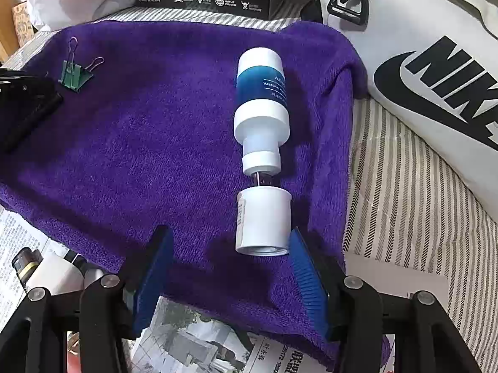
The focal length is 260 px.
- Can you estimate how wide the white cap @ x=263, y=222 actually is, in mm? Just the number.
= 27
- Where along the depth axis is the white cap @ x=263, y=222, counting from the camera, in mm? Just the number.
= 123
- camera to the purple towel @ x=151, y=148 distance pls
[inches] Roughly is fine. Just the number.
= 7
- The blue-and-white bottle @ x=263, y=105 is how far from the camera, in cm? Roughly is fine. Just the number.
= 15
